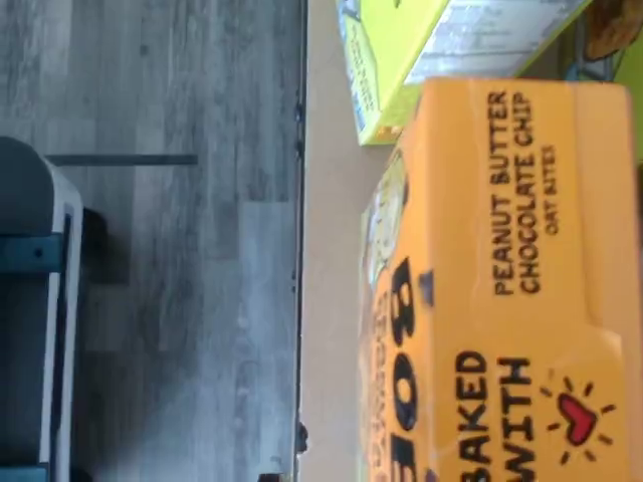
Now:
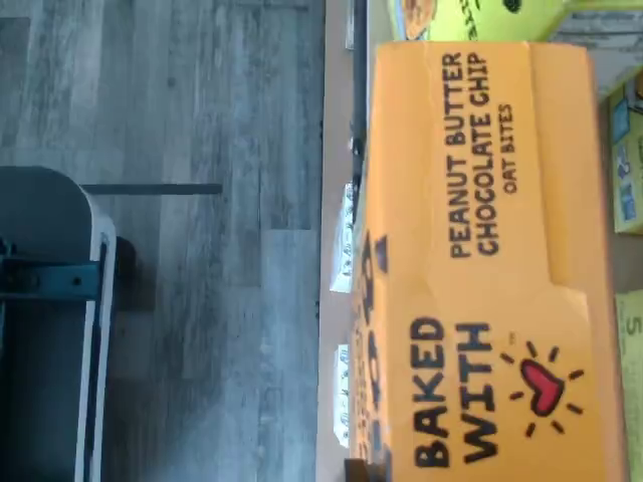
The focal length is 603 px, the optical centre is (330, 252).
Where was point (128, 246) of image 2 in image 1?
[98, 217]
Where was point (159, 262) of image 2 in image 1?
[133, 234]
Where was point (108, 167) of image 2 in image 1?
[79, 137]
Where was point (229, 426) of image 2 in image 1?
[206, 398]
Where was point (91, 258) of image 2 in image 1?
[54, 229]
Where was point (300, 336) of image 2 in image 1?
[277, 309]
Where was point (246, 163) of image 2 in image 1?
[222, 133]
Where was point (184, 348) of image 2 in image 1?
[159, 321]
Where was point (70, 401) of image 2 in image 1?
[35, 374]
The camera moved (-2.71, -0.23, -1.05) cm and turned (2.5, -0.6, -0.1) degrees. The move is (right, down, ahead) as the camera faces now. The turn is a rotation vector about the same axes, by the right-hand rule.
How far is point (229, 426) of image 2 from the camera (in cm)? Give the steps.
Same point in image 1: (206, 398)
Lens distortion: small
Corrected for the turn = (206, 398) rotated by (-2.5, 0.6, 0.1) degrees = (211, 426)
Shift in x = 211 − 229 = -18 px
Pixels from centre = 211 − 330 = -119 px
Depth = (focal length × move right − pixels from centre × move ahead) ÷ shift = (603 × (-2.71) − (-119) × (-1.05)) ÷ (-18) = (-1634.13 − 124.95) ÷ (-18) = -1759.08 ÷ (-18) = 97.7 cm
